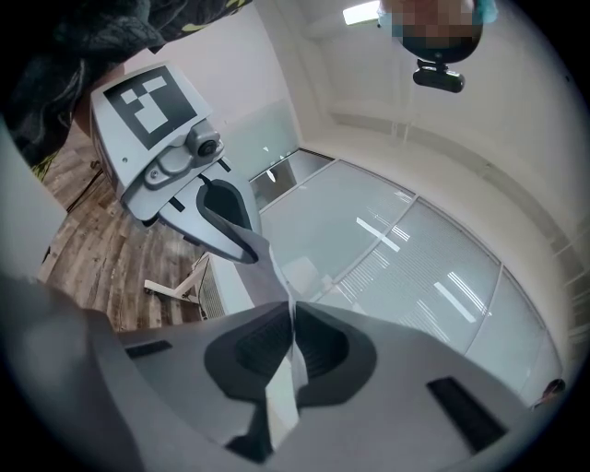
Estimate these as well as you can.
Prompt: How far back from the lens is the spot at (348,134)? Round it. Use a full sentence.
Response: The distance from the camera to the spot at (348,134) comes out to 1.7m.

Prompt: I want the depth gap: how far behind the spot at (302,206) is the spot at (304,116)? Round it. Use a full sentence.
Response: From the camera, the spot at (304,116) is more distant than the spot at (302,206) by 0.4m.

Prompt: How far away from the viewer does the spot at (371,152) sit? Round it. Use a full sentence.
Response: From the lens, the spot at (371,152) is about 1.4m away.

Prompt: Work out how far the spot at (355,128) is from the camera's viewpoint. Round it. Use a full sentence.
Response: The distance from the camera to the spot at (355,128) comes out to 1.7m.

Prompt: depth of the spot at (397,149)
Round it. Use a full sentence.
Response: The z-distance from the camera to the spot at (397,149) is 1.3m.

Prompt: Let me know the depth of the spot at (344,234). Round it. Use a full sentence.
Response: From where the picture was taken, the spot at (344,234) is about 1.0m away.

